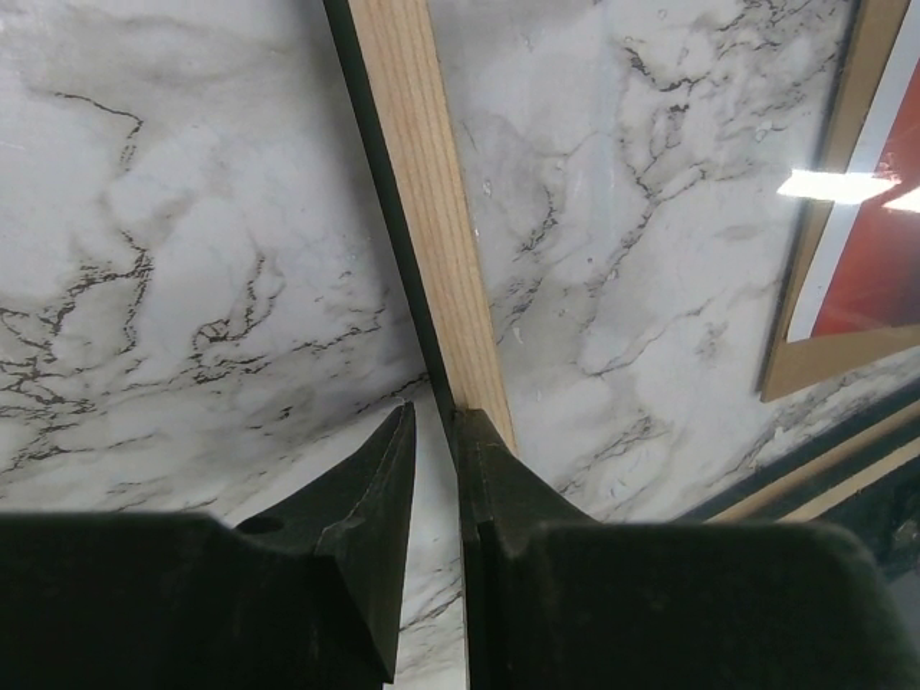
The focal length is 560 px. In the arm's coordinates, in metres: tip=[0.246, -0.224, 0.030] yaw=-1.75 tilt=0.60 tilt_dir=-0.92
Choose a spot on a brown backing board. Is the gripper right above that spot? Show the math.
Brown backing board: pixel (797, 365)
Going straight down, the gripper lands at: (414, 391)
Gap right in the picture ≈ 0.168 m
Gap up in the picture ≈ -0.025 m, ignoring height (the point only appears above the landing spot because of the viewpoint)
Picture right, in the arm's axes = (cos(yaw), sin(yaw)) = (cos(-1.75), sin(-1.75)) = (-0.178, -0.984)
Picture up, in the arm's axes = (-sin(yaw), cos(yaw)) = (0.984, -0.178)
Move = gap right · picture right + gap up · picture up = 0.168 · (-0.178, -0.984) + (-0.025) · (0.984, -0.178) = (-0.055, -0.161) m
Target = tip + move = (0.246, -0.224) + (-0.055, -0.161) = (0.191, -0.385) m
Distance to move = √((-0.055)² + (-0.161)²) = 0.170 m
Lined up (within 0.02 m)? 0.170 ≥ 0.02, so no
